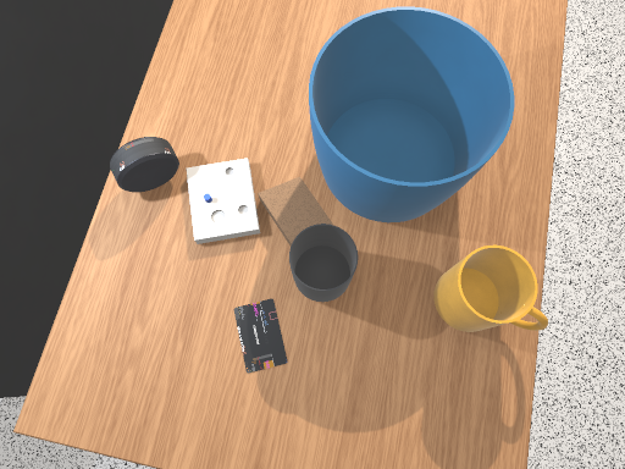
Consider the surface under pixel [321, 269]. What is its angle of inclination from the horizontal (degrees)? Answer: 0
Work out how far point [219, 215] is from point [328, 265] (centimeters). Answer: 16.5
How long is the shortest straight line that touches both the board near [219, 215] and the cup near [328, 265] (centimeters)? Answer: 6.3
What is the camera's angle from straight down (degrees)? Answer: 16
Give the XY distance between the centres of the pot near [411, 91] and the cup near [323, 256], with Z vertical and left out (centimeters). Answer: 19.4
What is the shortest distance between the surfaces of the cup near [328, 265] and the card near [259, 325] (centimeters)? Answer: 3.5
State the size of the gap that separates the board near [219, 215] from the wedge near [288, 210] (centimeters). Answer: 0.7
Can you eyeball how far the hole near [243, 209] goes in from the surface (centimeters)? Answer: 0.7
